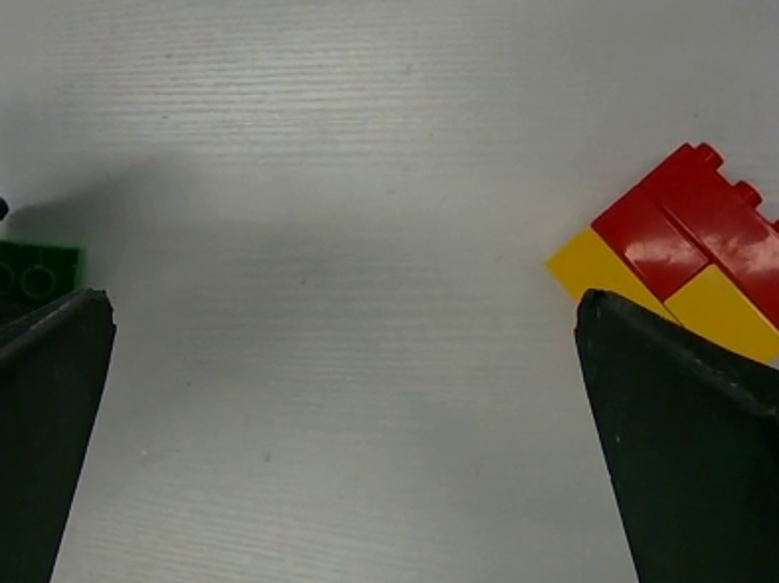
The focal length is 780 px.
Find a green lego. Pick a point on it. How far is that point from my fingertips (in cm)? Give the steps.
Where the fingertips would meet: at (339, 307), depth ≈ 14.9 cm
Green lego: at (32, 275), depth ≈ 31.8 cm
Forward = object depth − fingertip depth = 31.8 − 14.9 = 16.9 cm
Right of the fingertips ≈ -12.6 cm
Down from the fingertips ≈ 1.1 cm
Total distance = √(forward² + right² + down²) = √(16.9² + (-12.6)² + 1.1²) = 21.1 cm
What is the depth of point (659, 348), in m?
0.109
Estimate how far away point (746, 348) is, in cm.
22.4
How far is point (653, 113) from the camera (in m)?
0.265
